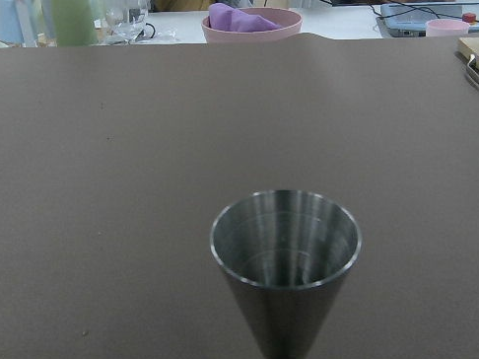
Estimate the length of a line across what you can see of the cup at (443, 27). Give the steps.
Real size ≈ 7.4 cm
Opposite edges: (426, 27), (468, 27)
Apparent size = 468 − 426 = 42 px
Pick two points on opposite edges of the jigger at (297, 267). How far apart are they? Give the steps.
Real size ≈ 4.4 cm
Opposite edges: (236, 298), (360, 236)
Apparent size = √((360 − 236)² + (298 − 236)²) = 139 px
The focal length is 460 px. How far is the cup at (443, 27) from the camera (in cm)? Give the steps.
Depth = focal length × real size ÷ apparent size = 460 × 7.4 ÷ 42 = 81.0 cm
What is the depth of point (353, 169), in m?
0.390
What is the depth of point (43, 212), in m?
0.351
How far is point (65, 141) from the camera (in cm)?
45.4
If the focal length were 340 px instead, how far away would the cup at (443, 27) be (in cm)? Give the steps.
Depth = focal length × real size ÷ apparent size = 340 × 7.4 ÷ 42 = 59.9 cm
